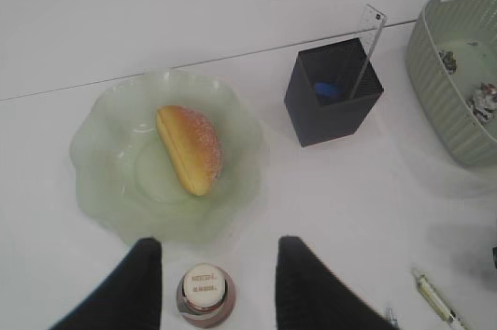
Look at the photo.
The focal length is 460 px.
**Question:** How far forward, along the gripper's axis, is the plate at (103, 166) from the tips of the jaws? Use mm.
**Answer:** About 387 millimetres.

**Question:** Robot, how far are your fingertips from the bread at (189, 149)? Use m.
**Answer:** I estimate 0.386 metres.

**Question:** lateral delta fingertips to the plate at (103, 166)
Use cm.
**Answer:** Best guess: 13.0 centimetres left.

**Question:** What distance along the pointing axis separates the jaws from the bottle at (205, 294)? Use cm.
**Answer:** Approx. 18.5 centimetres.

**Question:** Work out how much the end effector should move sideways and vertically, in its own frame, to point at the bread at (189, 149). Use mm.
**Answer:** It's 29 millimetres left and 108 millimetres down.

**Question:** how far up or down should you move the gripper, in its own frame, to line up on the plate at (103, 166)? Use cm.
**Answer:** The gripper should go 13.6 centimetres down.

